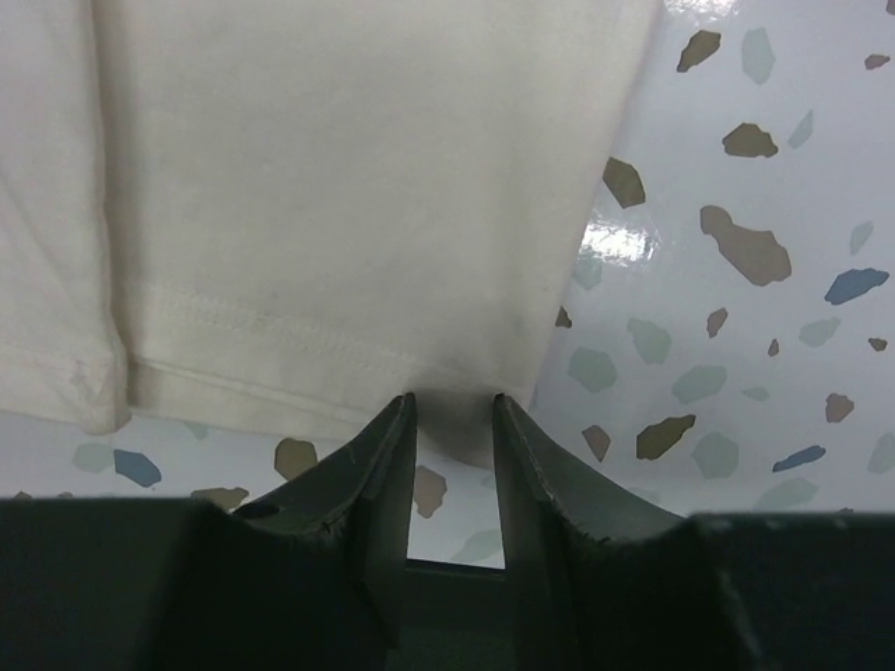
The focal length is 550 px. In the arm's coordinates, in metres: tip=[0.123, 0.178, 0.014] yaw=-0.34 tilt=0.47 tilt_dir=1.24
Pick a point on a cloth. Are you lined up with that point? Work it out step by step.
Cloth: pixel (350, 185)
Spot straight below the gripper: (453, 399)
Error right in the image ≈ -0.025 m
Error up in the image ≈ 0.058 m
Image right, in the arm's axes = (cos(yaw), sin(yaw)) = (cos(-0.34), sin(-0.34)) = (0.943, -0.333)
Image up, in the arm's axes = (-sin(yaw), cos(yaw)) = (0.333, 0.943)
Move = error right · image right + error up · image up = -0.025 · (0.943, -0.333) + 0.058 · (0.333, 0.943) = (-0.004, 0.063) m
Target = tip + move = (0.123, 0.178) + (-0.004, 0.063) = (0.119, 0.241) m
Distance to move = √((-0.004)² + 0.063²) = 0.063 m
Lined up (within 0.02 m)? 0.063 ≥ 0.02, so no
